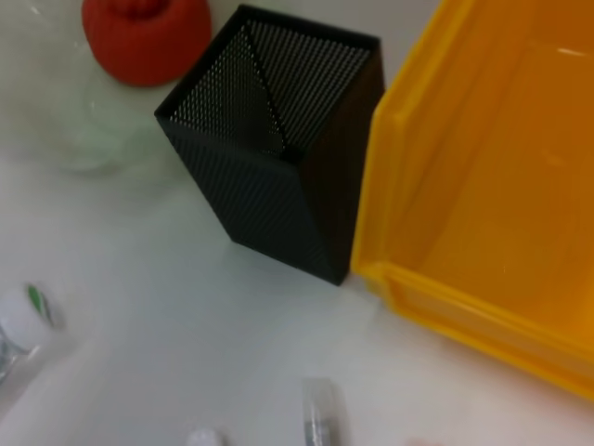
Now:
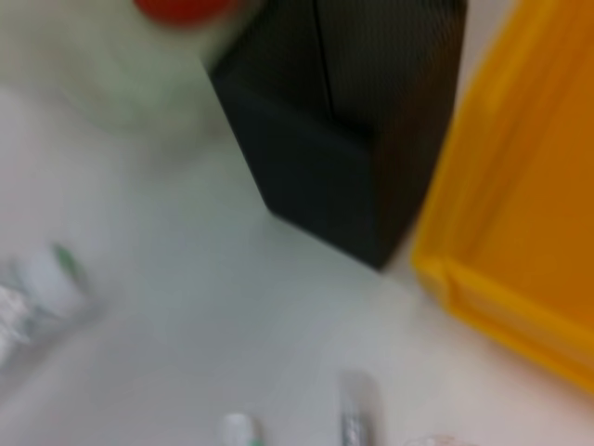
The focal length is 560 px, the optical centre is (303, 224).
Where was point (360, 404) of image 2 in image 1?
[323, 409]
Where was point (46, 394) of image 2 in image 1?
[18, 427]
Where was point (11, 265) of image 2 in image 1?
out of view
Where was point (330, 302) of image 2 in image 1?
[290, 313]
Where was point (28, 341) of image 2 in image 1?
[2, 376]
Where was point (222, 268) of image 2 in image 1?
[184, 291]
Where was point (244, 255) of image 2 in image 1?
[205, 276]
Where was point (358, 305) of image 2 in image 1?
[317, 313]
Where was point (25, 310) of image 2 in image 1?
out of view
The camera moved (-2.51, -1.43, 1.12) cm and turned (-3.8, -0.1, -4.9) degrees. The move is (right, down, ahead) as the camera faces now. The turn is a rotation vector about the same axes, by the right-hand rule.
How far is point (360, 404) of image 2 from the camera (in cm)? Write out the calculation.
Match in image 1: (323, 409)
Lens distortion: small
Corrected for the turn = (323, 409) rotated by (3.8, 0.1, 4.9) degrees = (310, 370)
Parallax in x = 310 - 360 = -50 px
Pixels from centre = 310 - 303 = 7 px
Depth = (focal length × move right - pixels from centre × move ahead) / parallax = (560 × (-2.51) - 7 × 1.12) / (-50) = (-1405.6 - 7.84) / (-50) = -1413.44 / (-50) = 28.3 cm
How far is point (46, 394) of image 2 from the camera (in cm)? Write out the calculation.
Match in image 1: (18, 427)
Lens distortion: small
Corrected for the turn = (18, 427) rotated by (3.8, 0.1, 4.9) degrees = (11, 362)
Parallax in x = 11 - 46 = -35 px
Pixels from centre = 11 - 303 = -292 px
Depth = (focal length × move right - pixels from centre × move ahead) / parallax = (560 × (-2.51) - (-292) × 1.12) / (-35) = (-1405.6 - (-327.04)) / (-35) = -1078.56 / (-35) = 30.8 cm
